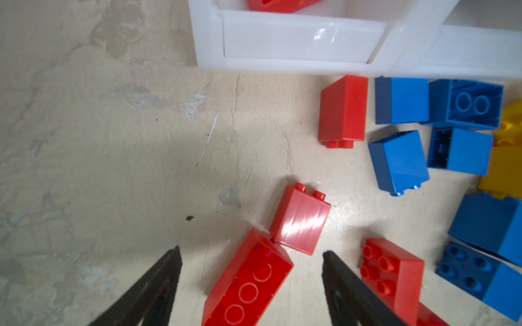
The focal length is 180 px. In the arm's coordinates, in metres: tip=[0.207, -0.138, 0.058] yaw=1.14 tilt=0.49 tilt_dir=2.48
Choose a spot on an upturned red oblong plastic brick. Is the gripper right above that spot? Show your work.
Upturned red oblong plastic brick: at (249, 284)
Going straight down, the gripper lands at: (244, 229)
Gap right in the picture ~ 0.001 m
Gap up in the picture ~ -0.027 m
Picture right, in the arm's axes = (cos(yaw), sin(yaw)) = (cos(1.14), sin(1.14)) = (0.418, 0.909)
Picture up, in the arm's axes = (-sin(yaw), cos(yaw)) = (-0.909, 0.418)
Move = gap right * picture right + gap up * picture up = 0.001 * (0.418, 0.909) + (-0.027) * (-0.909, 0.418) = (0.025, -0.010) m
Target = tip + move = (0.207, -0.138) + (0.025, -0.010) = (0.232, -0.148) m
Distance to move = sqrt(0.025**2 + (-0.010)**2) = 0.027 m
Lined up (within 0.02 m)? 0.027 >= 0.02, so no
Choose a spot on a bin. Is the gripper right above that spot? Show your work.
Bin: at (296, 42)
Going straight down, the gripper lands at: (244, 229)
Gap right in the picture ~ 0.026 m
Gap up in the picture ~ 0.111 m
Picture right, in the arm's axes = (cos(yaw), sin(yaw)) = (cos(1.14), sin(1.14)) = (0.418, 0.909)
Picture up, in the arm's axes = (-sin(yaw), cos(yaw)) = (-0.909, 0.418)
Move = gap right * picture right + gap up * picture up = 0.026 * (0.418, 0.909) + 0.111 * (-0.909, 0.418) = (-0.090, 0.070) m
Target = tip + move = (0.207, -0.138) + (-0.090, 0.070) = (0.117, -0.068) m
Distance to move = sqrt((-0.090)**2 + 0.070**2) = 0.114 m
Lined up (within 0.02 m)? 0.114 >= 0.02, so no
